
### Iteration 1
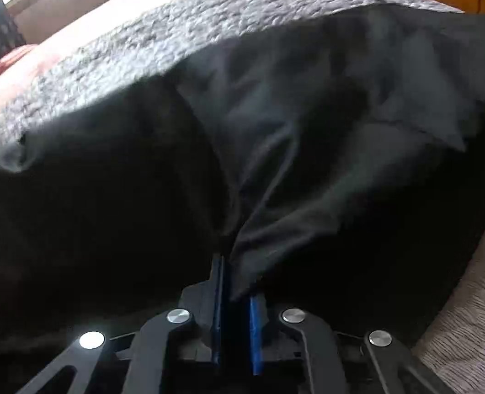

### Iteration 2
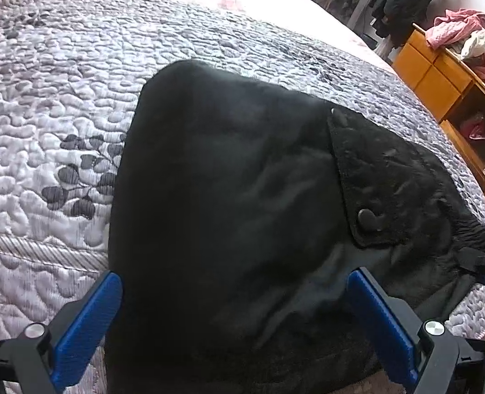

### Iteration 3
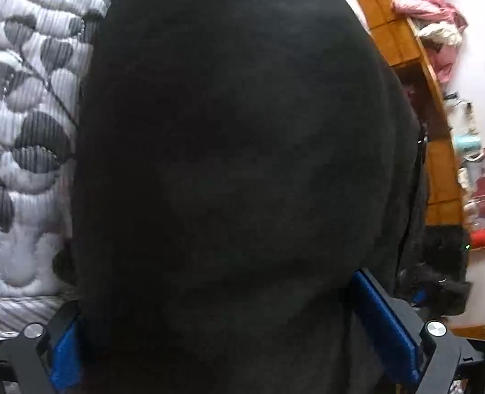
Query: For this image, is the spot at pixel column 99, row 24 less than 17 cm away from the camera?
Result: Yes
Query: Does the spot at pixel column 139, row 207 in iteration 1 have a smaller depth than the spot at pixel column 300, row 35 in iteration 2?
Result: Yes
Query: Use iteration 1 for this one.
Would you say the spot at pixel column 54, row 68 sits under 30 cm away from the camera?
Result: No
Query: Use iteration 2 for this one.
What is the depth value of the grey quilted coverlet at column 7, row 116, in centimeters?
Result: 21.6
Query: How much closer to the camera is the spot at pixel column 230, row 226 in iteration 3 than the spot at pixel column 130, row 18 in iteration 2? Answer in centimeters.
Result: 33.4
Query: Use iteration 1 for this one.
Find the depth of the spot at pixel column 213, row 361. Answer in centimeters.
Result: 6.5
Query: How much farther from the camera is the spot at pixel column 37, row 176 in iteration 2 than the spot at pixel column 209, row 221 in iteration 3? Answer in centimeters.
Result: 12.2
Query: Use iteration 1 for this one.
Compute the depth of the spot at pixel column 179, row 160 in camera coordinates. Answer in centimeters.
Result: 14.8
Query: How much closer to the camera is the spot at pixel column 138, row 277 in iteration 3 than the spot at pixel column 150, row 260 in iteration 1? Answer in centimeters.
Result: 6.3
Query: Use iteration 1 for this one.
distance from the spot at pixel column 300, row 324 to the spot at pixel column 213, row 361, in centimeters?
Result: 2.7
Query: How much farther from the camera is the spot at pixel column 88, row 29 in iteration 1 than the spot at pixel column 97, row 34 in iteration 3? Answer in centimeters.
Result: 61.0
